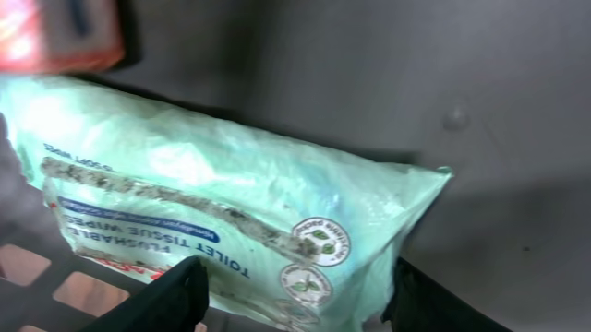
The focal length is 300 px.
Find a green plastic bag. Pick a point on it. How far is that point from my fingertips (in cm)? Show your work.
Where the fingertips would meet: pixel (293, 272), depth ≈ 9.5 cm
Green plastic bag: pixel (173, 183), depth ≈ 7.9 cm
Forward = object depth − fingertip depth = 7.9 − 9.5 = -1.6 cm
Right of the fingertips ≈ -3.1 cm
Down from the fingertips ≈ -2.9 cm
Distance = √(forward² + right² + down²) = √((-1.6)² + (-3.1)² + (-2.9)²) = 4.5 cm
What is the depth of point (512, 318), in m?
0.11
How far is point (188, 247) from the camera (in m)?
0.09
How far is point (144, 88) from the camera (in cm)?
9.3
